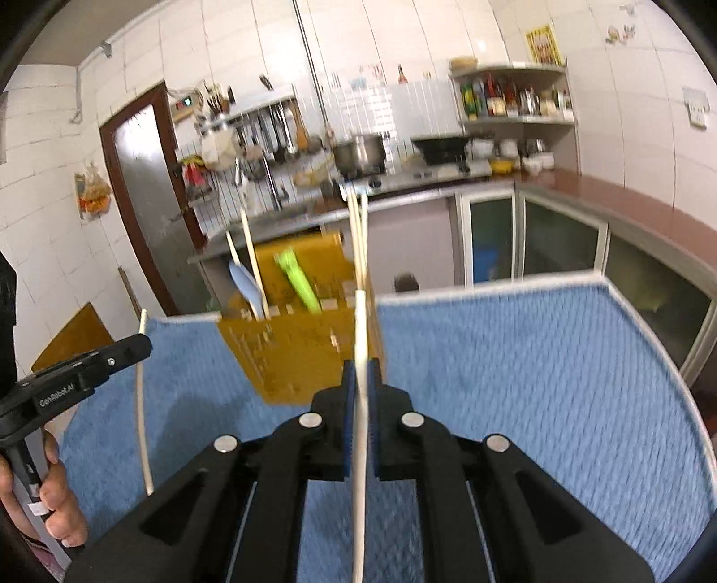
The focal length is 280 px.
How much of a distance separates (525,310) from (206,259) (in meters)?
1.199

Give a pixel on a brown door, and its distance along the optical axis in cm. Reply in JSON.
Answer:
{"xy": [143, 192], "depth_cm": 136.7}

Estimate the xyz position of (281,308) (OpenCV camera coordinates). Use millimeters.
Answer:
(-93, 17, 322)

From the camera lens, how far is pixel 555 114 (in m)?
0.963

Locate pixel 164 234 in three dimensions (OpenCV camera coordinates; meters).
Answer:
(-1.357, -0.418, 1.541)

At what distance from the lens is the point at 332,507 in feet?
0.626

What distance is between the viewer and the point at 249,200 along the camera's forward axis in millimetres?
1452

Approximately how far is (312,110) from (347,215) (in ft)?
2.669

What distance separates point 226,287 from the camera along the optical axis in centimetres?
125.1

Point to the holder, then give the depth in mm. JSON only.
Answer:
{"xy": [295, 353], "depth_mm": 257}

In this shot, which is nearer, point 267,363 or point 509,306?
point 267,363

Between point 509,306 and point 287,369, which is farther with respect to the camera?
point 509,306

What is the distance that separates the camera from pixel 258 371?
28.1cm

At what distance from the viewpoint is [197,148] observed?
1.294 metres

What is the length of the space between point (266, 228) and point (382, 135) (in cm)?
68.4

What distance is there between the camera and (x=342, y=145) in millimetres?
1115

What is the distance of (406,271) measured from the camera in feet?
4.239

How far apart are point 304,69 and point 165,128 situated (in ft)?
3.070

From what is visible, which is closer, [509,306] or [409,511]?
[409,511]
